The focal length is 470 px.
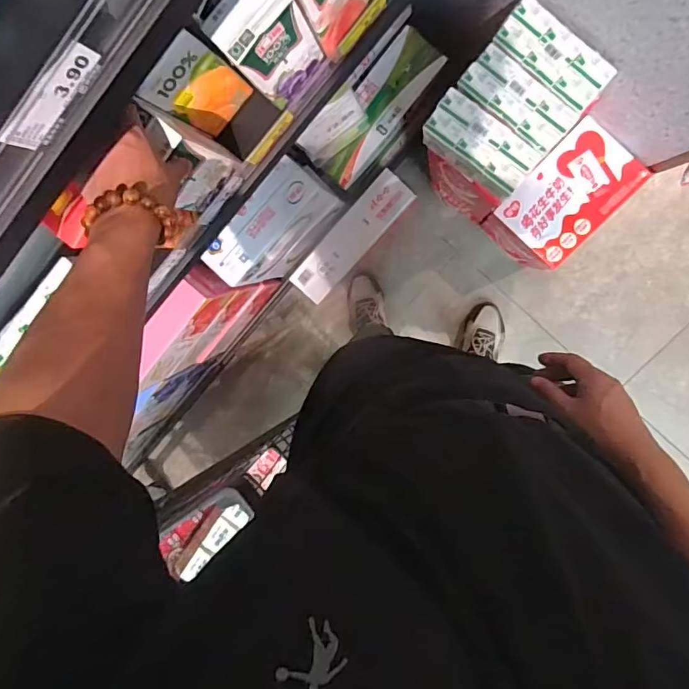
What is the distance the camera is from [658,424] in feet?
4.152

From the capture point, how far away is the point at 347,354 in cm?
63.0

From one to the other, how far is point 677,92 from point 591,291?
69.1cm

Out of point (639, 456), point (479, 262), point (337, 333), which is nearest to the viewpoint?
point (639, 456)

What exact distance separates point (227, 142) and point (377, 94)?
1.364 feet

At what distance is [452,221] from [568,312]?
0.417 metres

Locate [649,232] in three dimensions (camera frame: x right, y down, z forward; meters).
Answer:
(0.814, -0.303, 1.187)

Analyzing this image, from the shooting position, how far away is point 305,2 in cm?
48.4

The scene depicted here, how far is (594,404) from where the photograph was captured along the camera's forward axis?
47.1 centimetres

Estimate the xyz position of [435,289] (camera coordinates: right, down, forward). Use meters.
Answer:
(0.262, -0.165, 1.319)

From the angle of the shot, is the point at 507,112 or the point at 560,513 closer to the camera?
the point at 560,513

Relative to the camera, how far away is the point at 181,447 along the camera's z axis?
1.539m

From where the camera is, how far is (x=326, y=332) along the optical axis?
1428mm

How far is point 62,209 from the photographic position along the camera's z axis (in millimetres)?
500

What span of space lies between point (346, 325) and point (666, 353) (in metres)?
0.892

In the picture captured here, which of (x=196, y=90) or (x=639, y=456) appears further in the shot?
(x=196, y=90)

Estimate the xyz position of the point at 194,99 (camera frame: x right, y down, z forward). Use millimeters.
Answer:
(-189, -311, 575)

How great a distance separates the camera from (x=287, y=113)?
2.081 ft

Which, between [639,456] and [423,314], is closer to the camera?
[639,456]

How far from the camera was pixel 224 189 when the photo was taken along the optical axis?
668 millimetres

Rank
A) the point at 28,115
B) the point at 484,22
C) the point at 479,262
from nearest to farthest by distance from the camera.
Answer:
the point at 28,115 → the point at 484,22 → the point at 479,262

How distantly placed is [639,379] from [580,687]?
4.255 feet

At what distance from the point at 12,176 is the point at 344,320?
1076 millimetres
